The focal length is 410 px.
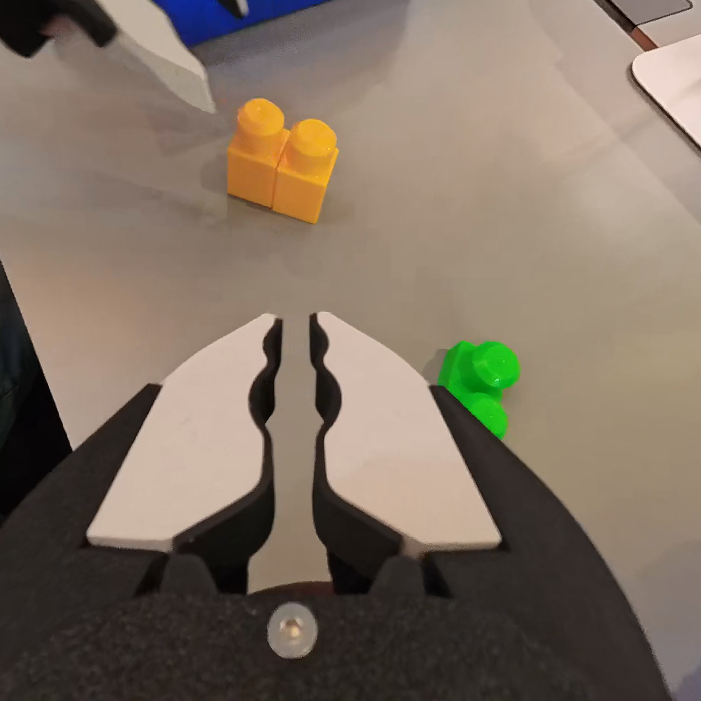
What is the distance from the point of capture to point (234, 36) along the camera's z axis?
0.32 metres

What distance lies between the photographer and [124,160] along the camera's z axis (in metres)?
0.26

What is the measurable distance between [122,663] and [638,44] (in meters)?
0.59

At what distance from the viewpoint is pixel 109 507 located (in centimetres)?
6.3

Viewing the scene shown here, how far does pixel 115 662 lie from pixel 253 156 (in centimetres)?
24.8

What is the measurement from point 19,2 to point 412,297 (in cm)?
24.0

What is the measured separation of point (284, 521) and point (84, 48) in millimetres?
363

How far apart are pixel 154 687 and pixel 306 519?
0.18 metres

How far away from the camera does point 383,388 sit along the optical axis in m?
0.10

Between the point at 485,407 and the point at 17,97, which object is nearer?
the point at 485,407

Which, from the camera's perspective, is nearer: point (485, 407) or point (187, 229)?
point (485, 407)

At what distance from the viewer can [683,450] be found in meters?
0.29

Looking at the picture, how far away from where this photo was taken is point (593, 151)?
0.37m

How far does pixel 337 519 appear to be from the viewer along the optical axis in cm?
7.0

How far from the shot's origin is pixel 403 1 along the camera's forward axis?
38.2 centimetres

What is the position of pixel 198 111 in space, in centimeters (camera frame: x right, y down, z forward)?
(-11.3, -17.6, 28.7)

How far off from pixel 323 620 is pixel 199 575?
0.062 ft

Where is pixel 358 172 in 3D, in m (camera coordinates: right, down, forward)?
(0.004, -0.131, 0.303)

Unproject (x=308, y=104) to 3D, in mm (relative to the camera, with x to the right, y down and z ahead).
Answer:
(-34, -191, 314)

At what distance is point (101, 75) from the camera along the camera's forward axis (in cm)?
27.7
